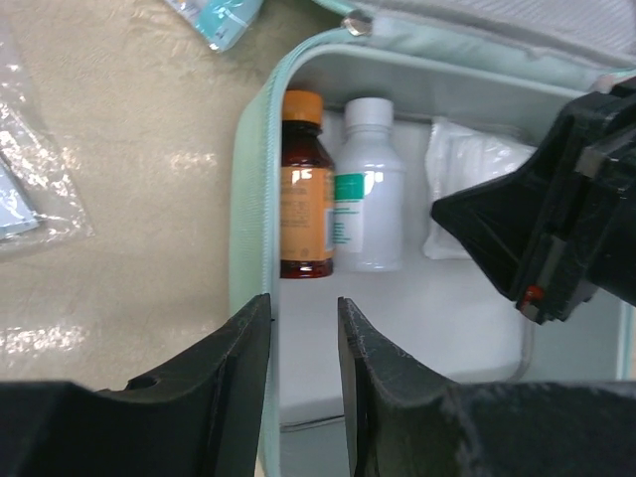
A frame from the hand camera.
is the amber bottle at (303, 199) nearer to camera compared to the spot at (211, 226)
Yes
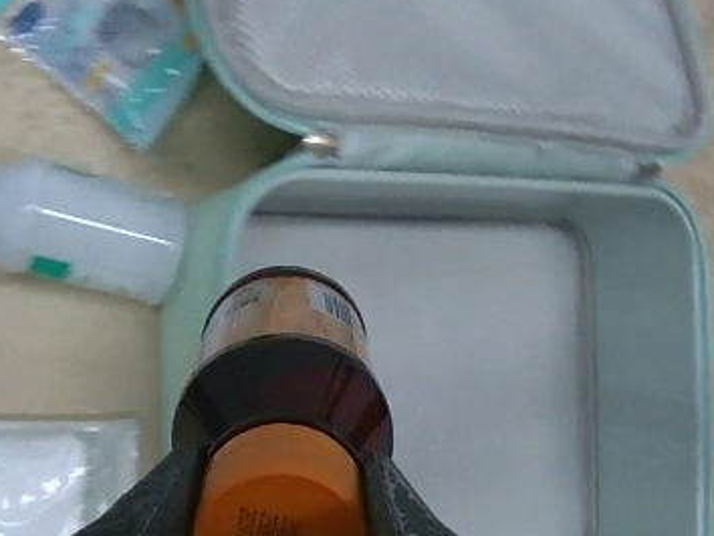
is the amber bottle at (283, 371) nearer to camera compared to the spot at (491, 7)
Yes
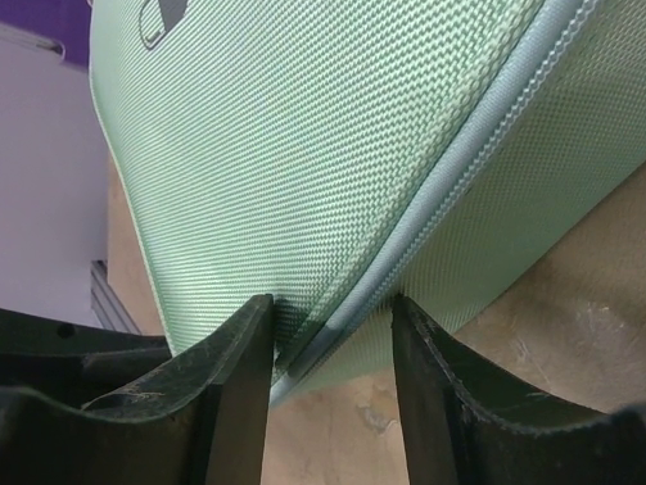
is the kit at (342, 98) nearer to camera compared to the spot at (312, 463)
Yes
